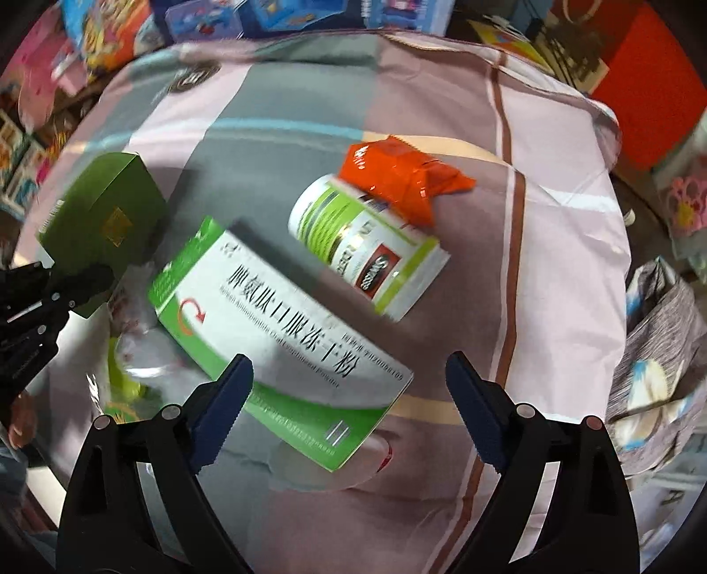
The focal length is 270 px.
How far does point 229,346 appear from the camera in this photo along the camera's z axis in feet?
0.450

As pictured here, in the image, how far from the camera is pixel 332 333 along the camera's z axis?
139 millimetres

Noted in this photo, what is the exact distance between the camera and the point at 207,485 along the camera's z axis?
0.465ft

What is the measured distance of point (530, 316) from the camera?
0.175 metres

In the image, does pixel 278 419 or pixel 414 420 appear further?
pixel 414 420

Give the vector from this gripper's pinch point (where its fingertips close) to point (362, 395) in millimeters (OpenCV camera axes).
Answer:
(5, 21, 2)

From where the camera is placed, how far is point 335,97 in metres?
0.223

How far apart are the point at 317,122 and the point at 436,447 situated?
283 mm

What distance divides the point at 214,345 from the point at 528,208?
243 millimetres

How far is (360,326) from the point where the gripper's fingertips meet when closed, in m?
0.048

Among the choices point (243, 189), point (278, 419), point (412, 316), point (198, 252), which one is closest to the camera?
point (278, 419)

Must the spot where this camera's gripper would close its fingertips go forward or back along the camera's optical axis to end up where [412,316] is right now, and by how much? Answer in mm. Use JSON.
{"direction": "forward", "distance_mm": 48}

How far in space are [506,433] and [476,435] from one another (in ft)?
0.050

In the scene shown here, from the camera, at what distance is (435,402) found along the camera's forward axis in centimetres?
16.4

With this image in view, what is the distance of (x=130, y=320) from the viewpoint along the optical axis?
0.463 ft

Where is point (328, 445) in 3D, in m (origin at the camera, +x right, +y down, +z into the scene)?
(-0.011, 0.085, 0.125)

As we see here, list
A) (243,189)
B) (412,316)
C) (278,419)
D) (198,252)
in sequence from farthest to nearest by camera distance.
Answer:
1. (243,189)
2. (412,316)
3. (198,252)
4. (278,419)

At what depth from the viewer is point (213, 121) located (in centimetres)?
22.3

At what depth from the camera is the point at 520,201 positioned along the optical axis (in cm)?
18.0

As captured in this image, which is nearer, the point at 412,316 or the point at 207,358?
the point at 207,358

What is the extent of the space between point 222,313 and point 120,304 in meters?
0.090

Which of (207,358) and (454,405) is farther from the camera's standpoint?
(454,405)

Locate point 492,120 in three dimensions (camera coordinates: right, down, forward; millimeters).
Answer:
(142, -164, 207)

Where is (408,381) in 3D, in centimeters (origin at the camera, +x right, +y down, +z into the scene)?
(3.1, 5.1, 13.4)

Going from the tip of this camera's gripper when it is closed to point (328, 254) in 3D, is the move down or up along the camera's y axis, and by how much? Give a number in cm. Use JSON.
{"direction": "up", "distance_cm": 5.4}

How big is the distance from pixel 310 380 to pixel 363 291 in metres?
0.057

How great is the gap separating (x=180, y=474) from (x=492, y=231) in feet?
0.757
